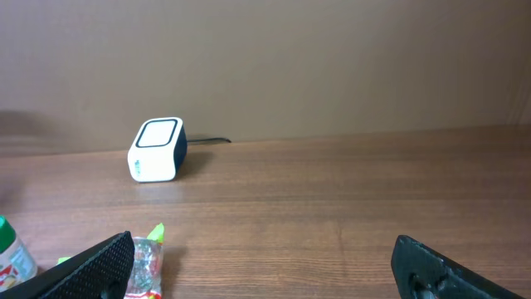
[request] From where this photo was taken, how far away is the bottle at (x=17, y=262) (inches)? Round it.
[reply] 12 inches
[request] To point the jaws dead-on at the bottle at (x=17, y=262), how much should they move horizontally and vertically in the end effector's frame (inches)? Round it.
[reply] left: 11 inches; down: 7 inches
